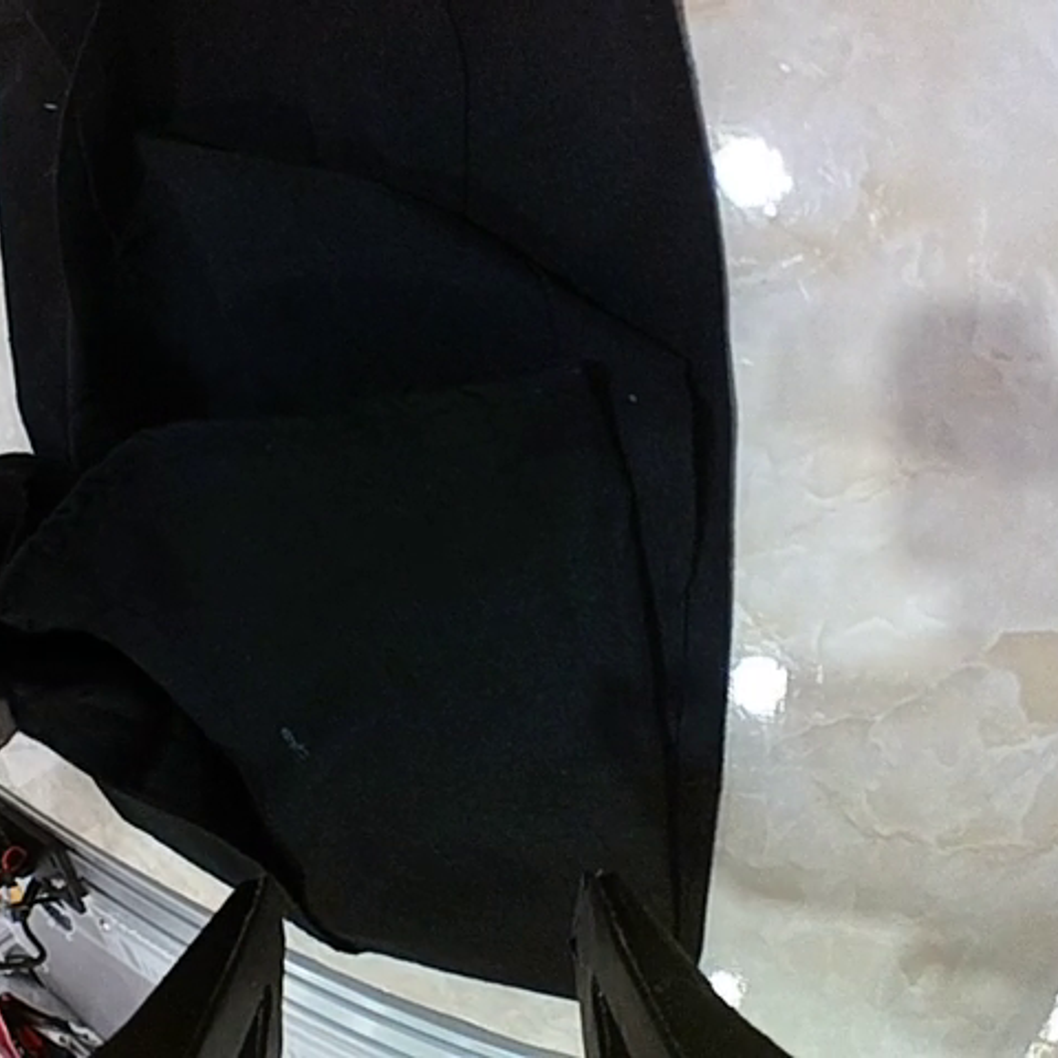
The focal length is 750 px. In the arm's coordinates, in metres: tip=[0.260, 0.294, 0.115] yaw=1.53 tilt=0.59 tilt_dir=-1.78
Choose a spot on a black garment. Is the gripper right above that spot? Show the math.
Black garment: pixel (351, 563)
Going straight down, the gripper lands at: (643, 643)
Error right in the picture: about -0.069 m
Error up in the picture: about 0.012 m
Picture right, in the arm's axes = (cos(yaw), sin(yaw)) = (cos(1.53), sin(1.53)) = (0.041, 0.999)
Picture up, in the arm's axes = (-sin(yaw), cos(yaw)) = (-0.999, 0.041)
Move = error right * picture right + error up * picture up = -0.069 * (0.041, 0.999) + 0.012 * (-0.999, 0.041) = (-0.015, -0.068) m
Target = tip + move = (0.260, 0.294) + (-0.015, -0.068) = (0.245, 0.226) m
Distance to move = sqrt((-0.015)^2 + (-0.068)^2) = 0.070 m
Lined up (within 0.02 m)? 0.070 >= 0.02, so no
